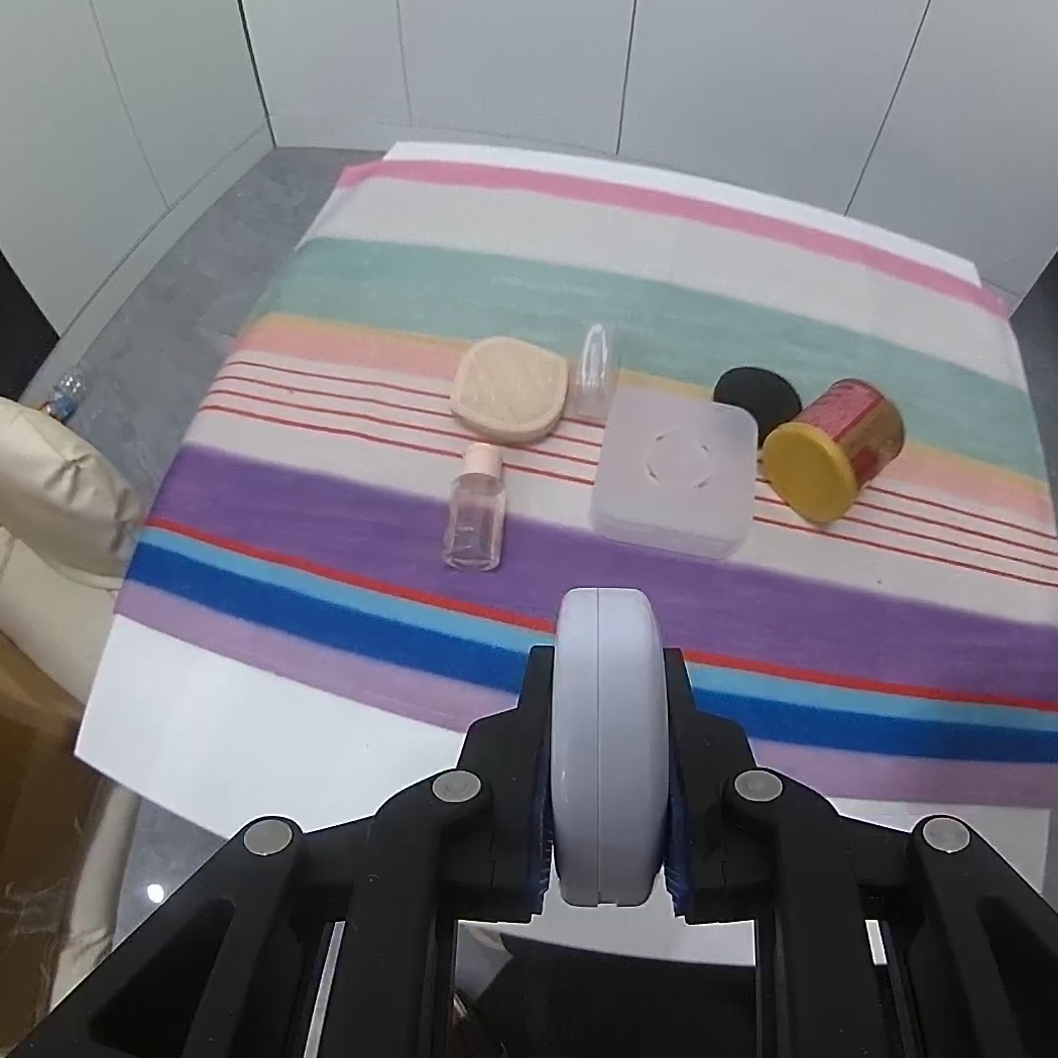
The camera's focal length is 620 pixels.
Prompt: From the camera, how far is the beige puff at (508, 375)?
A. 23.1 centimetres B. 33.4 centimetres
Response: B

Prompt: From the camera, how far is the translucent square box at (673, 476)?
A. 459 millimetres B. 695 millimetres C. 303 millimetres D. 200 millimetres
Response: C

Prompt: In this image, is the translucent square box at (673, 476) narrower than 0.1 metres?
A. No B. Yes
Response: B

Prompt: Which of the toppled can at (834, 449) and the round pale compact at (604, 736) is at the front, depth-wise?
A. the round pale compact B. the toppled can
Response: A

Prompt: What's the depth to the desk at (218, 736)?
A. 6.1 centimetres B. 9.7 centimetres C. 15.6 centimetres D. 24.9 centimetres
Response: D

